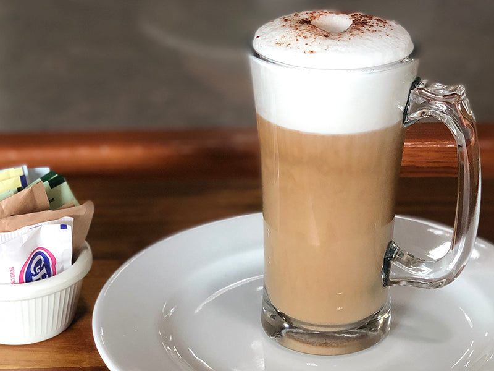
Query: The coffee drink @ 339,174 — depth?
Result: 49.0 cm
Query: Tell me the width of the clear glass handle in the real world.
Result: 4.9 cm
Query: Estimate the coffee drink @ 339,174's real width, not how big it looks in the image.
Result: 10.5 cm
